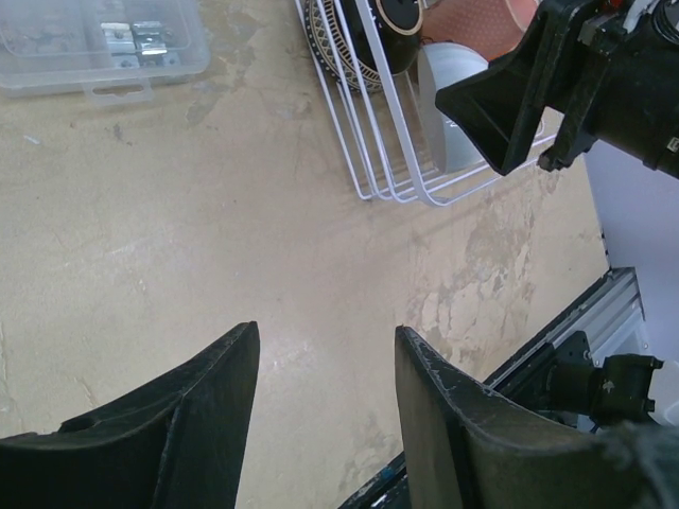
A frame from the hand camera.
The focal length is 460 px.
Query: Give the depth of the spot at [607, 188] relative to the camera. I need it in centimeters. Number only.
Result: 74.5
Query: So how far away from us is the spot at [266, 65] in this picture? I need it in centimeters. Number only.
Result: 40.4
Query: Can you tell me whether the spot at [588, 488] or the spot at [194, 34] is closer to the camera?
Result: spot at [588, 488]
